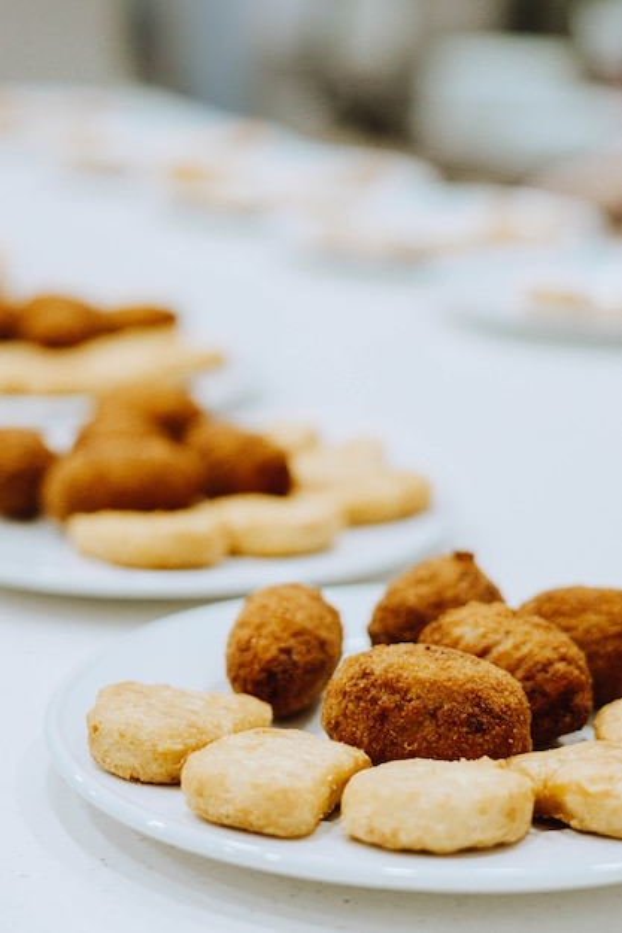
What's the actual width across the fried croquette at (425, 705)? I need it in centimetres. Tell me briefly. Roughly 3 cm.
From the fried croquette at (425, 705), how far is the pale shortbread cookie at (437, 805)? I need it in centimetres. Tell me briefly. Estimated: 5 cm.
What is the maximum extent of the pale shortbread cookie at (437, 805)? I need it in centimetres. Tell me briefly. I'd guess 5 cm.
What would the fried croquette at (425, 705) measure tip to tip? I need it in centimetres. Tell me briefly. Maybe 6 cm.
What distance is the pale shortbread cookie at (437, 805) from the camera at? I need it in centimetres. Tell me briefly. 55 cm.
